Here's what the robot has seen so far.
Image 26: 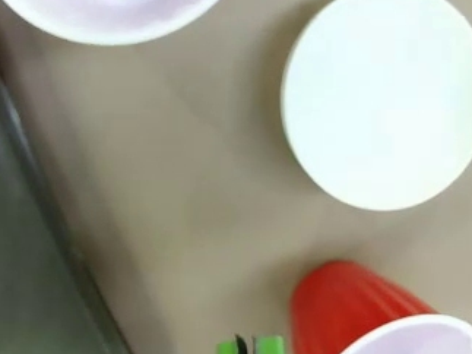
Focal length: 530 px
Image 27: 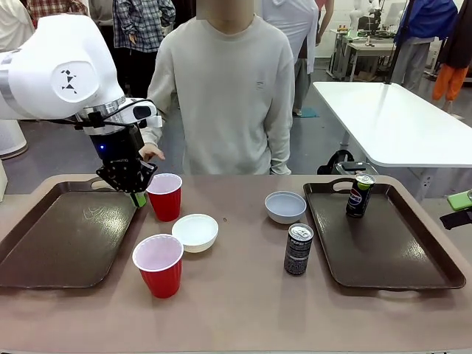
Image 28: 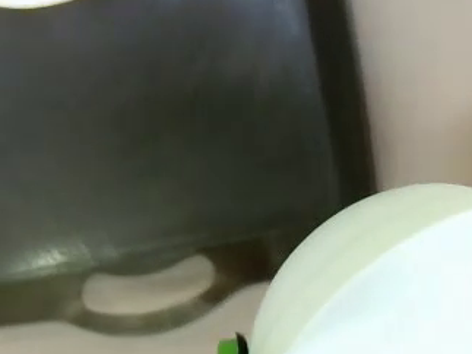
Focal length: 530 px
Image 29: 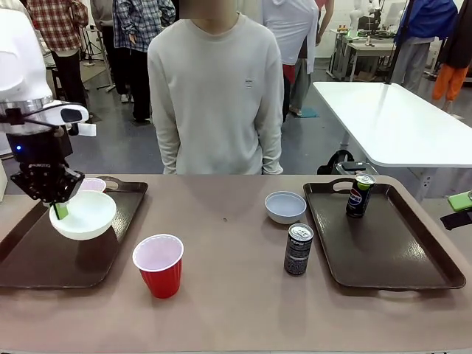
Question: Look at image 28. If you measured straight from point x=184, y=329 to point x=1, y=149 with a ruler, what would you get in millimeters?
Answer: 171

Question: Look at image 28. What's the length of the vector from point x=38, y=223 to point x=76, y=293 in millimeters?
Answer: 54

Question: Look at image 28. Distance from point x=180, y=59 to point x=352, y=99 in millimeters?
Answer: 101

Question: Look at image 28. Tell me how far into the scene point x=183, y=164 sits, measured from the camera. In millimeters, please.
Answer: 301

